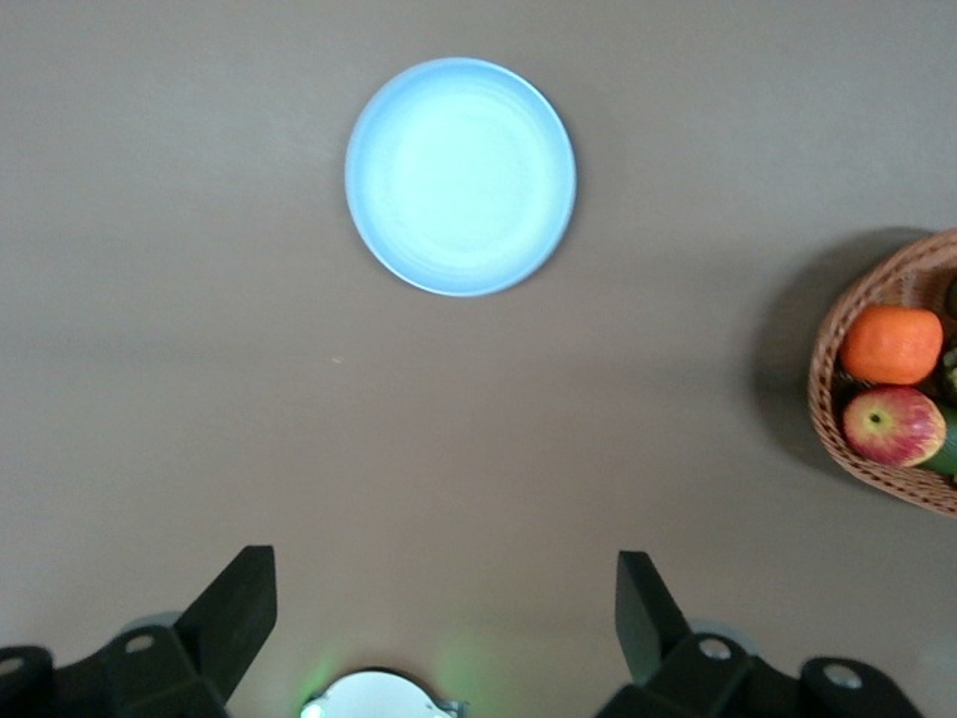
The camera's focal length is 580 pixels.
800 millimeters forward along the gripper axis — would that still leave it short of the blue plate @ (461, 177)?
No

